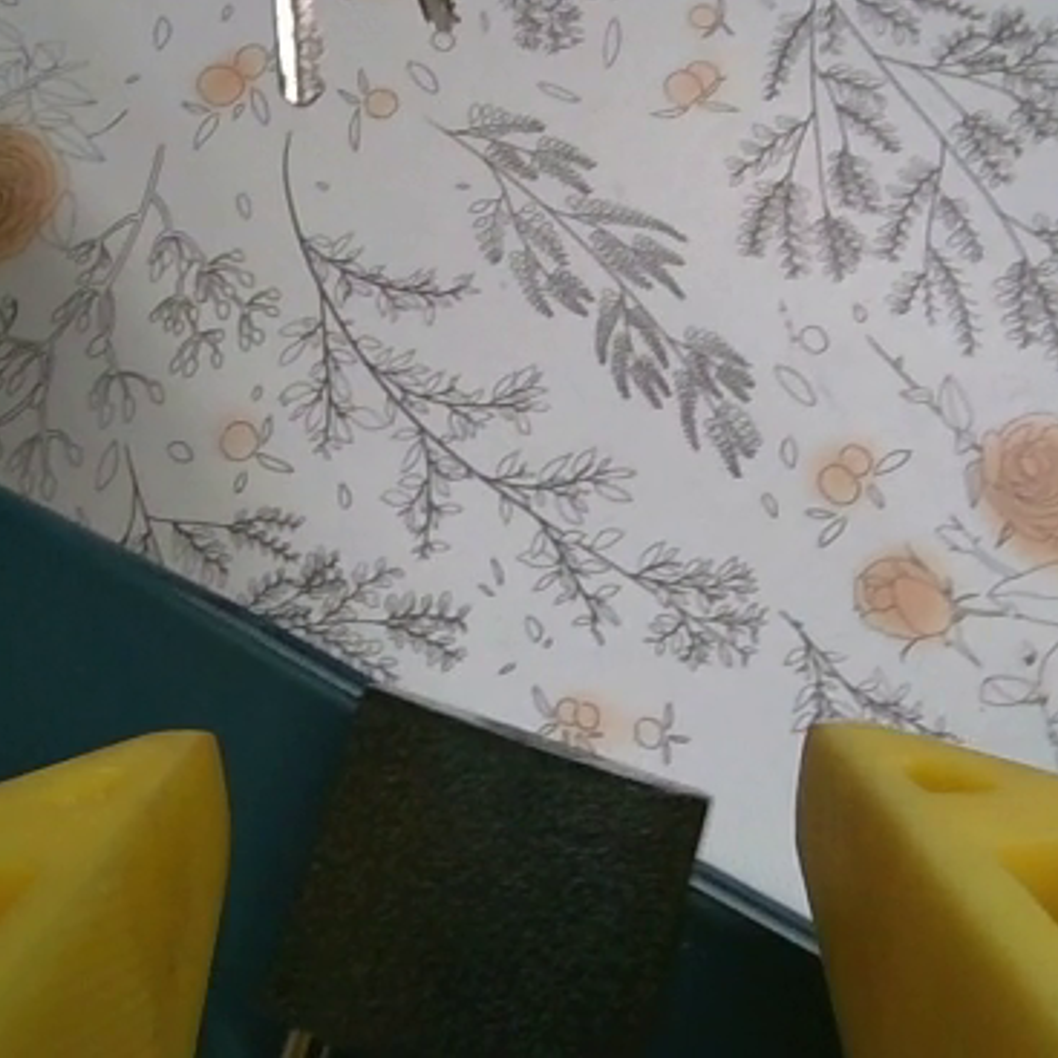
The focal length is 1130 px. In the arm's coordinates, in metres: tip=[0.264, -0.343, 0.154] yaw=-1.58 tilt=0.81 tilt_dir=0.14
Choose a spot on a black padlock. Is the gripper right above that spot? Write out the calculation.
Black padlock: pixel (485, 900)
Going straight down, the gripper lands at: (518, 778)
Gap right in the image ~ -0.003 m
Gap up in the image ~ -0.009 m
Image right, in the arm's axes = (cos(yaw), sin(yaw)) = (cos(-1.58), sin(-1.58)) = (-0.009, -1.000)
Image up, in the arm's axes = (-sin(yaw), cos(yaw)) = (1.000, -0.009)
Move = gap right * image right + gap up * image up = -0.003 * (-0.009, -1.000) + (-0.009) * (1.000, -0.009) = (-0.009, 0.003) m
Goal = tip + move = (0.264, -0.343) + (-0.009, 0.003) = (0.255, -0.340) m
Length of the move = sqrt((-0.009)**2 + 0.003**2) = 0.009 m
Lined up (within 0.02 m)? 0.009 < 0.02, so yes
